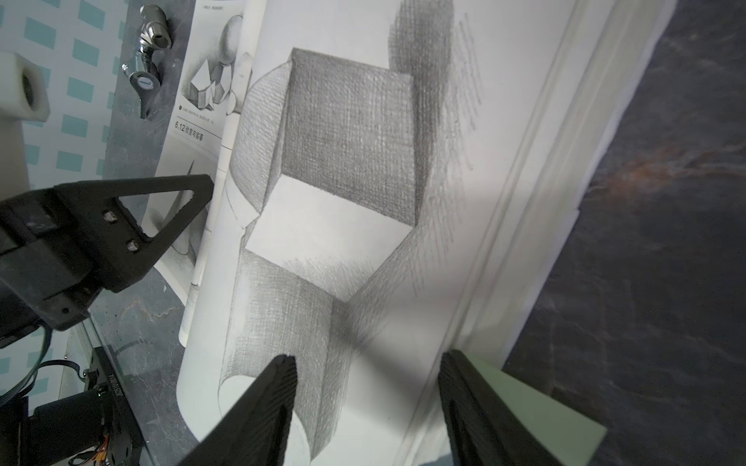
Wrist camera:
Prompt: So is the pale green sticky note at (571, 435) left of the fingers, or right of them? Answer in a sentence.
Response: Measured against the claw, the pale green sticky note at (571, 435) lies right.

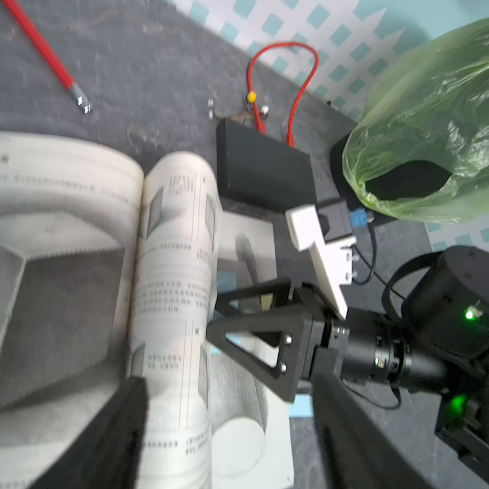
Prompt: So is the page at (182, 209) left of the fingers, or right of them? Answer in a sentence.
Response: Measured against the claw, the page at (182, 209) lies left.

